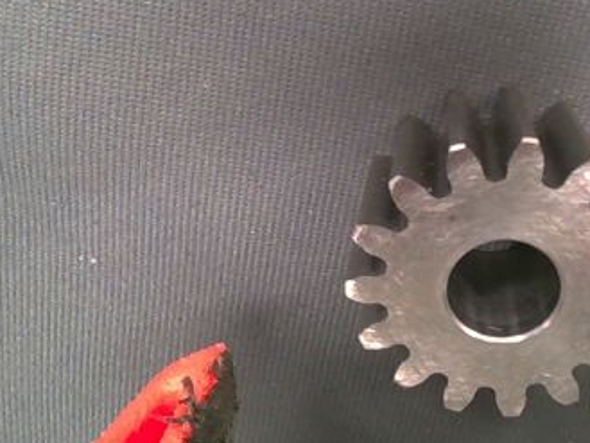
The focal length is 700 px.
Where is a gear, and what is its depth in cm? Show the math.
Location: (506, 273)
Edge pixels: (491, 387), (528, 114)
Apparent span = sqrt((528 - 491)^2 + (387 - 114)^2) = 275 px
Real span ≈ 3.9 cm
Distance from the camera = focal length * real span / apparent span = 700 * 3.9 / 275 = 9.9 cm
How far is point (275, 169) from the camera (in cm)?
11.3
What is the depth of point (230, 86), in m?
0.108
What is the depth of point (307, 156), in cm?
11.2
